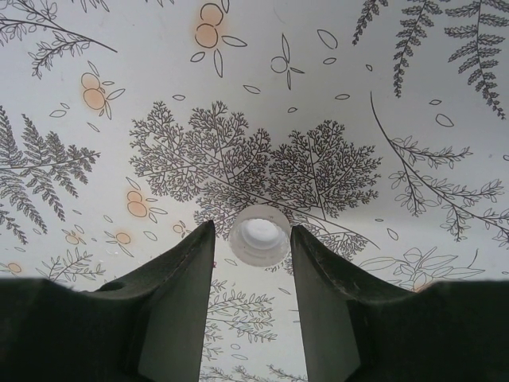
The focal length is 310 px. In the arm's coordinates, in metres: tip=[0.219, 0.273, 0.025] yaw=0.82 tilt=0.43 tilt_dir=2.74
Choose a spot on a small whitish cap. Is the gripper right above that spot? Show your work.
Small whitish cap: pixel (260, 235)
Going straight down, the gripper lands at: (254, 224)
Error right in the image ≈ 0.003 m
Error up in the image ≈ -0.005 m
Image right, in the arm's axes = (cos(yaw), sin(yaw)) = (cos(0.82), sin(0.82)) = (0.682, 0.731)
Image up, in the arm's axes = (-sin(yaw), cos(yaw)) = (-0.731, 0.682)
Move = error right × image right + error up × image up = 0.003 × (0.682, 0.731) + (-0.005) × (-0.731, 0.682) = (0.006, -0.001) m
Goal = tip + move = (0.219, 0.273) + (0.006, -0.001) = (0.225, 0.272) m
Length of the move = √(0.006² + (-0.001)²) = 0.006 m
Lined up (within 0.02 m)? 0.006 < 0.02, so yes
